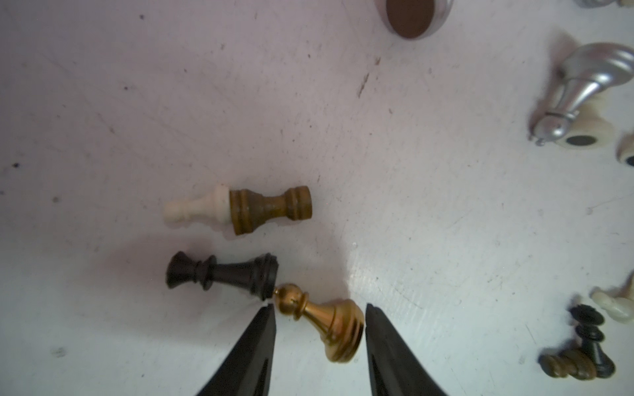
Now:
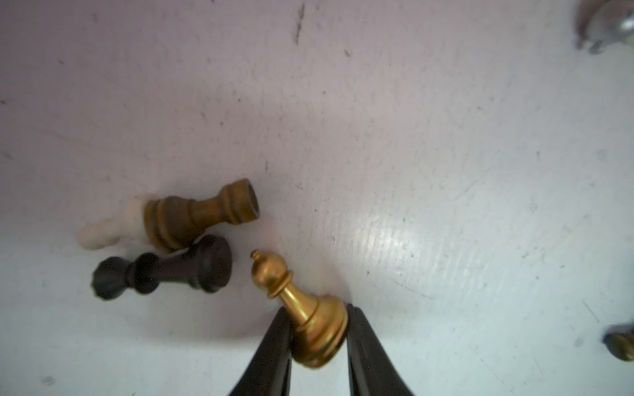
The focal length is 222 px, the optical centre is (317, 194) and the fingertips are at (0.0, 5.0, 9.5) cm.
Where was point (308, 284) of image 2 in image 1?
[329, 283]
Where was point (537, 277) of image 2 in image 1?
[496, 300]
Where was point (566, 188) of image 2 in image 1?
[518, 233]
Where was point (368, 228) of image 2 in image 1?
[383, 241]
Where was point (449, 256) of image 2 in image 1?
[437, 274]
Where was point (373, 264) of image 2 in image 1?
[382, 271]
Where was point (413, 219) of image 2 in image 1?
[416, 239]
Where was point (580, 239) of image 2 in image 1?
[525, 273]
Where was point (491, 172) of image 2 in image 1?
[472, 212]
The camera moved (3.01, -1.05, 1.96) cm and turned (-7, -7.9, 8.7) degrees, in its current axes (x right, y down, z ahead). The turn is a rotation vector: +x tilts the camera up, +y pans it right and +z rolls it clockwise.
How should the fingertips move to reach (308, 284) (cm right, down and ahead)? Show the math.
Match in image 1: (329, 283)
Lens distortion: small
Corrected for the turn = (329, 283) rotated by (7, 7.9, -8.7) degrees = (370, 249)
Disparity in x = 370 - 308 = 62 px
Pixels from centre = 370 - 317 = 53 px
Depth = (focal length * move right - pixels from centre * move ahead) / disparity = (222 * 3.01 - 53 * 1.96) / 62 = (668.22 - 103.88) / 62 = 564.34 / 62 = 9.1 cm
Right of the camera ~ -0.4 cm
Down from the camera ~ 3.5 cm
Offset = (right, down, depth) - fingertips = (-0.4, 3.5, 9.1) - (0.0, 5.0, 9.5) = (-0.4, -1.5, -0.4) cm
Would the fingertips close on that exact spot? maybe
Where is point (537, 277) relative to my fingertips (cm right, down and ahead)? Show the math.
Match in image 1: (496, 300)
Lens distortion: small, but non-square pixels can throw off triangulation
Estimated depth ~ 10.1 cm
Right of the camera ~ 10.0 cm
Down from the camera ~ 3.5 cm
Offset = (right, down, depth) - fingertips = (10.0, 3.5, 10.1) - (0.0, 5.0, 9.5) = (10.0, -1.5, 0.6) cm
Would the fingertips close on that exact spot? no
